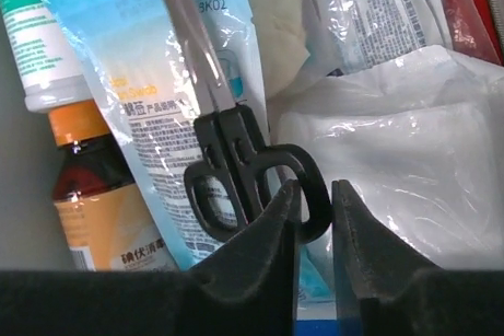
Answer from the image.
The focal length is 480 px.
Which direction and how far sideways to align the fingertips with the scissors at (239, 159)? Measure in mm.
left 24
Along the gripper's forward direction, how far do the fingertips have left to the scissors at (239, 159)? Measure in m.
0.008
